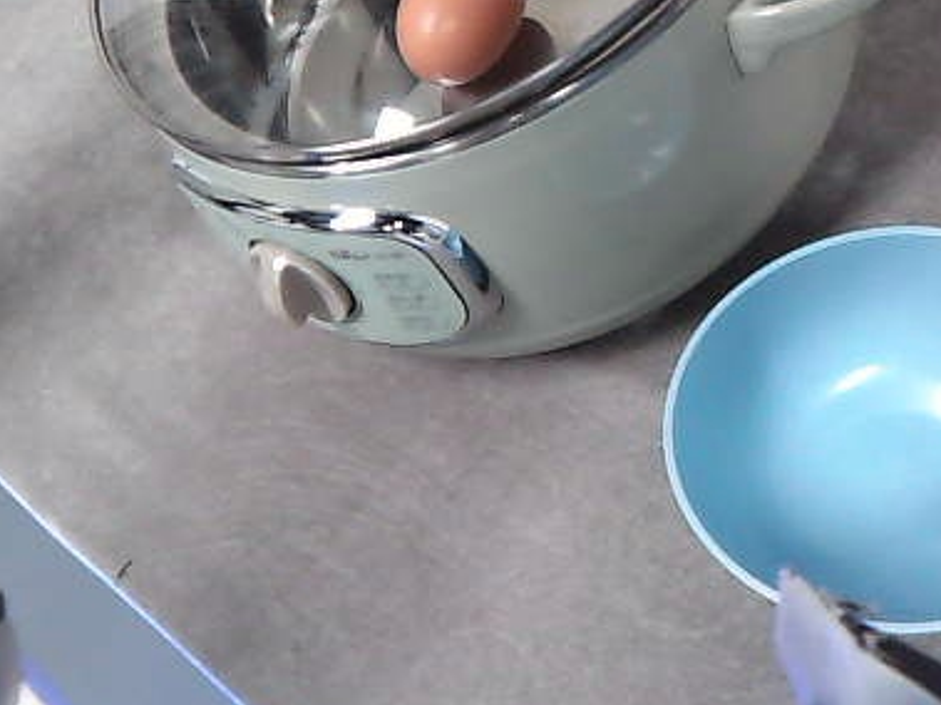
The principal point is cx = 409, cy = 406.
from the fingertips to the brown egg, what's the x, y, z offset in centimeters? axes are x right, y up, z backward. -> (1.9, 16.7, -25.9)
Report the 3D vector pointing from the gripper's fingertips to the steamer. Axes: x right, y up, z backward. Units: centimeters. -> (5.1, 8.9, -18.6)
